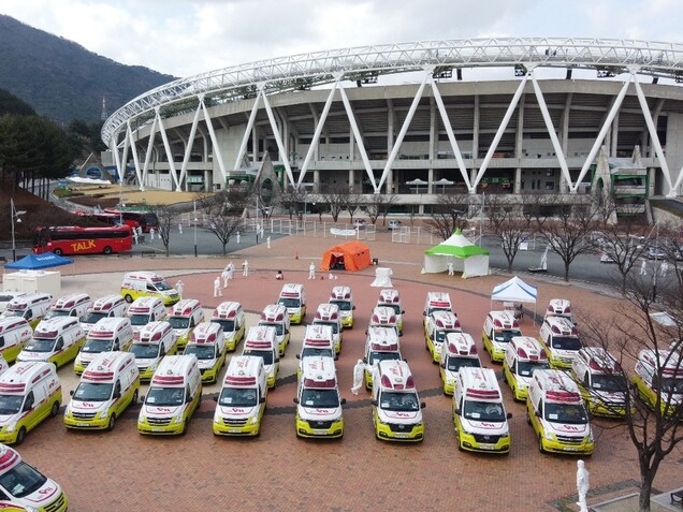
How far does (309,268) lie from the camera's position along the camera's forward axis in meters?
40.4

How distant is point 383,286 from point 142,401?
19650 millimetres

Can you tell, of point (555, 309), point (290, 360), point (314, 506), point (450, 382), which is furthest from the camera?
point (555, 309)

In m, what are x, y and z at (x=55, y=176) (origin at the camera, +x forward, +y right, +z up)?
(66.20, -32.17, 8.94)

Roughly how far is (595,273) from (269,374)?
31125 mm

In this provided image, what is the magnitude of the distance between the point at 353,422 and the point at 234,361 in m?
3.61

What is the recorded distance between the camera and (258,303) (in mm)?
30494

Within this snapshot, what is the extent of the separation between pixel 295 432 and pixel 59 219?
47.2m

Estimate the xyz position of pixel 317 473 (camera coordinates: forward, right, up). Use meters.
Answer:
(13.09, -0.53, -4.71)

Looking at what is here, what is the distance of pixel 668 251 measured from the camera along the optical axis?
35.7 m

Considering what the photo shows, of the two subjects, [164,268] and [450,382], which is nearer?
[450,382]

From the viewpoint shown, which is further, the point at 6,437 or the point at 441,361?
the point at 441,361

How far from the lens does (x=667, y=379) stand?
15.7m

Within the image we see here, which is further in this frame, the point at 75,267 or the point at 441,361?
the point at 75,267

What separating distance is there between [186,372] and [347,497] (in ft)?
18.5

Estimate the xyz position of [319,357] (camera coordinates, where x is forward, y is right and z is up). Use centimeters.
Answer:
(1703, -63, -286)

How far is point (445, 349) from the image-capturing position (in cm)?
1949

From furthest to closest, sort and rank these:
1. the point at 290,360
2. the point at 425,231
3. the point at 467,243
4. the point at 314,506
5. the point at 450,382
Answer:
the point at 425,231, the point at 467,243, the point at 290,360, the point at 450,382, the point at 314,506

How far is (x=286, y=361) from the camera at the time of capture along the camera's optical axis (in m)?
21.3

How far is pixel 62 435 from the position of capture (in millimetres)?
14682

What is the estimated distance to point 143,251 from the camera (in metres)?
48.6

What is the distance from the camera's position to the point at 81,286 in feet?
112

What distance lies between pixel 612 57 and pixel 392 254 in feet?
152
